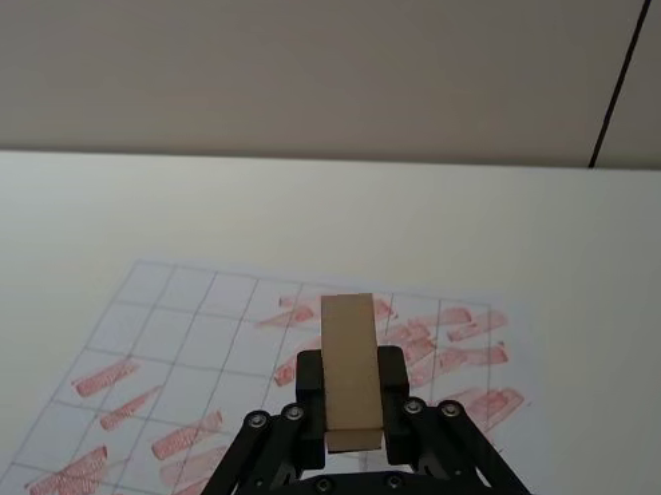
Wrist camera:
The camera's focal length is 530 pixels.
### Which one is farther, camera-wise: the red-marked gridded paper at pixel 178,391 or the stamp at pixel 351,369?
The farther one is the red-marked gridded paper.

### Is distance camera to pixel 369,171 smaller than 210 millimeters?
no

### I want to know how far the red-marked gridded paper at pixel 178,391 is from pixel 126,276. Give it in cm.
About 10.9 centimeters.

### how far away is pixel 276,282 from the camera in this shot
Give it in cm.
37.8 centimeters, roughly.

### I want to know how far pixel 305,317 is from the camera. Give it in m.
The camera is 0.356 meters from pixel 305,317.

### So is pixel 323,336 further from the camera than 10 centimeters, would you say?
yes

